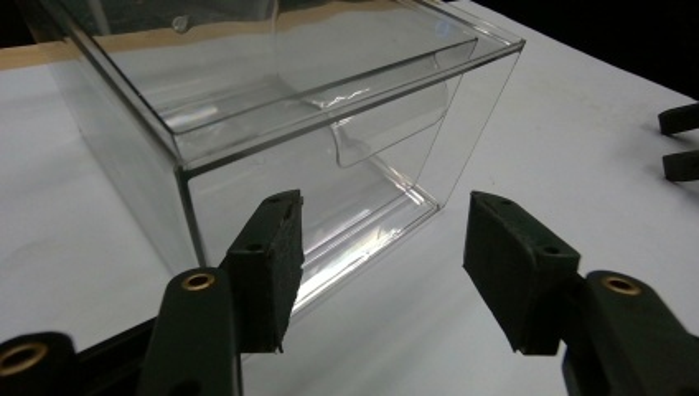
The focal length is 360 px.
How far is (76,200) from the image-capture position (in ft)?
0.653

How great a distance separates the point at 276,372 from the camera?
0.154 m

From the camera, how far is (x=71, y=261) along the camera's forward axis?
17.4 cm

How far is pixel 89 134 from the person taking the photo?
19.8 centimetres

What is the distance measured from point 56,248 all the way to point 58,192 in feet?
0.134

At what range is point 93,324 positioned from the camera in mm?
156

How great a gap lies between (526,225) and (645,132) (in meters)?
0.383

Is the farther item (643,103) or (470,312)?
(643,103)

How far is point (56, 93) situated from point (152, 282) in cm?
18.9

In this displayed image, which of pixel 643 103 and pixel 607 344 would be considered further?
pixel 643 103

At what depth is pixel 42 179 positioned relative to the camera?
0.205 m

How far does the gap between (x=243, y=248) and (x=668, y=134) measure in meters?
0.448

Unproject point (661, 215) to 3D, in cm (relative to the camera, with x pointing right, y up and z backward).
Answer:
(23.6, -1.3, -26.8)

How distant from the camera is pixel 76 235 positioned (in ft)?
0.604

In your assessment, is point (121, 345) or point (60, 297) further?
point (60, 297)

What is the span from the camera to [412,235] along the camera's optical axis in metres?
0.218

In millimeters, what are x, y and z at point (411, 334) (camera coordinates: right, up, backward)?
(30, -66, -175)

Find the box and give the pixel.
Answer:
[289,124]
